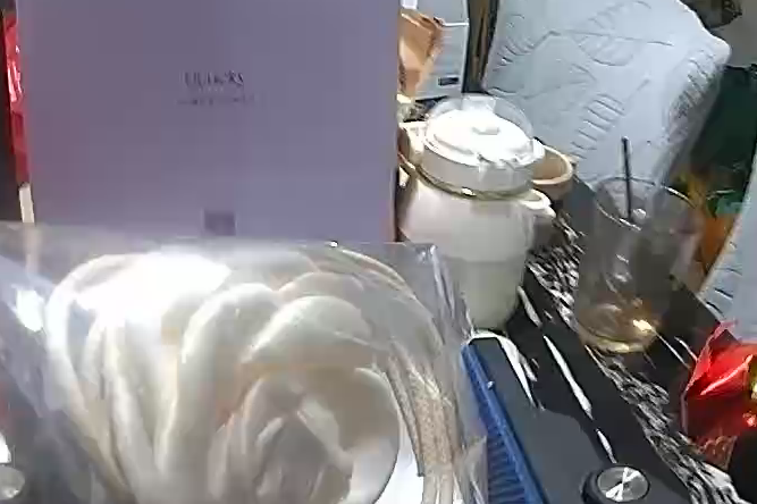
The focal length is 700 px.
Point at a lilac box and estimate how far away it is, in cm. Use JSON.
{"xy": [208, 53], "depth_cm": 38.3}
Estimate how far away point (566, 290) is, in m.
0.540
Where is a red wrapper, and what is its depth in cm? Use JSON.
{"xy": [738, 386], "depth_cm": 11.7}
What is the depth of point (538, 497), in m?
0.078
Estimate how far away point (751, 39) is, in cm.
197.0
